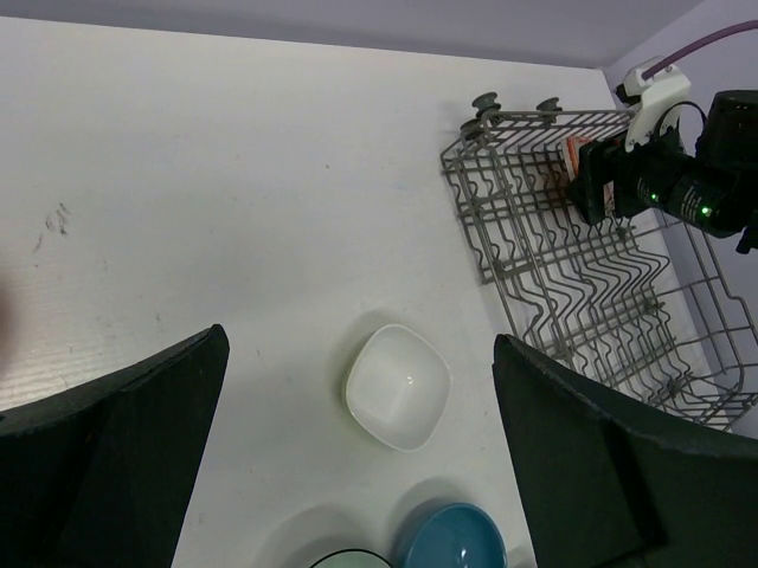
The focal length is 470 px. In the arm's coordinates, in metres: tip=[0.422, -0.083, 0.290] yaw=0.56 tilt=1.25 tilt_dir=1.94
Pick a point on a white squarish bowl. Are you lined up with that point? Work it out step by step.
White squarish bowl: at (399, 386)
Where the gripper would land if lowered vertically: (208, 397)
Offset right in the picture: about 0.180 m
Offset up in the picture: about 0.019 m
Picture right, in the arm's axes = (cos(yaw), sin(yaw)) = (cos(0.56), sin(0.56)) = (0.847, 0.531)
Picture up, in the arm's axes = (-sin(yaw), cos(yaw)) = (-0.531, 0.847)
Move = offset right * picture right + offset up * picture up = 0.180 * (0.847, 0.531) + 0.019 * (-0.531, 0.847) = (0.142, 0.112) m
Goal = tip + move = (0.422, -0.083) + (0.142, 0.112) = (0.564, 0.029) m
Length of the move = sqrt(0.142^2 + 0.112^2) = 0.181 m
Lined up (within 0.02 m)? 0.181 >= 0.02, so no
